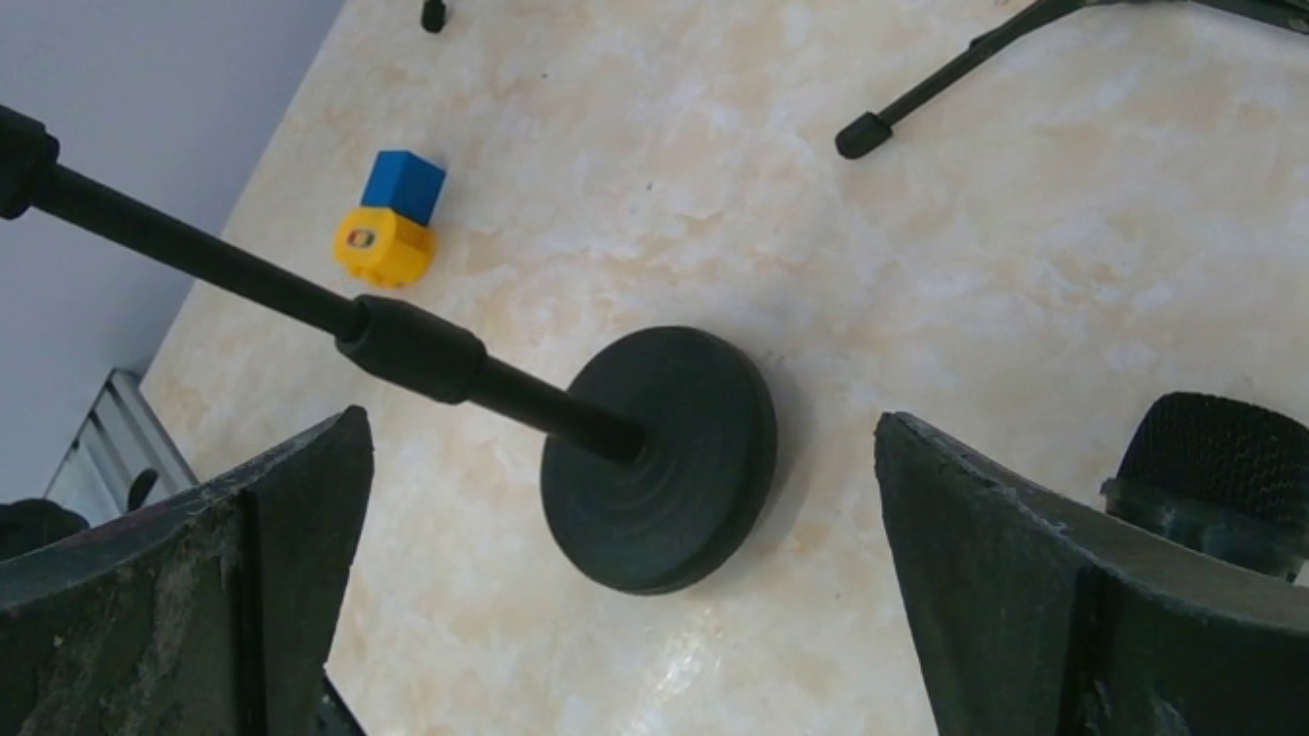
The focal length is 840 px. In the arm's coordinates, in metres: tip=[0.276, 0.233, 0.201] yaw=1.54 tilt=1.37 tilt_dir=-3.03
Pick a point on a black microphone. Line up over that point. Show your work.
Black microphone: pixel (1212, 484)
Going straight down, the gripper lands at: (943, 573)
Error right in the image ≈ 0.085 m
Error up in the image ≈ 0.009 m
Image right, in the arm's axes = (cos(yaw), sin(yaw)) = (cos(1.54), sin(1.54)) = (0.031, 1.000)
Image up, in the arm's axes = (-sin(yaw), cos(yaw)) = (-1.000, 0.031)
Move = error right × image right + error up × image up = 0.085 × (0.031, 1.000) + 0.009 × (-1.000, 0.031) = (-0.006, 0.085) m
Target = tip + move = (0.276, 0.233) + (-0.006, 0.085) = (0.270, 0.318) m
Length of the move = √((-0.006)² + 0.085²) = 0.085 m
Lined up before the move (within 0.02 m)? 0.085 ≥ 0.02, so no
